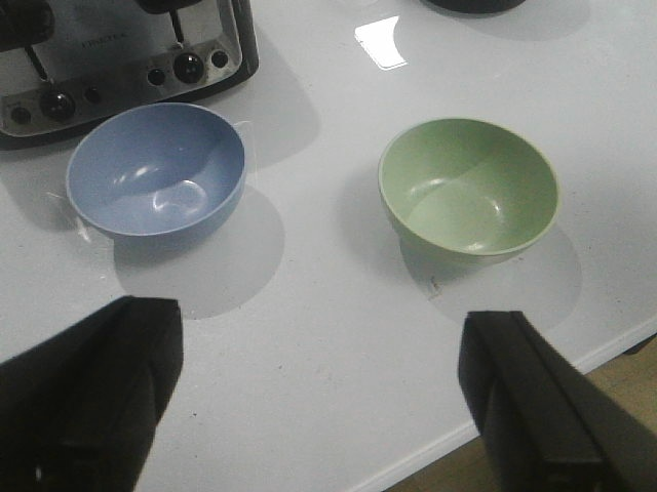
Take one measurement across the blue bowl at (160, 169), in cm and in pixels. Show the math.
True span ≈ 12.9 cm
Edges: (67, 182), (243, 156)
Apparent span = √((243 − 67)² + (182 − 156)²) = 178 px
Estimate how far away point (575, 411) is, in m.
0.078
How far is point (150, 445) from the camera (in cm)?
9.3
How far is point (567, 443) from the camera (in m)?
0.072
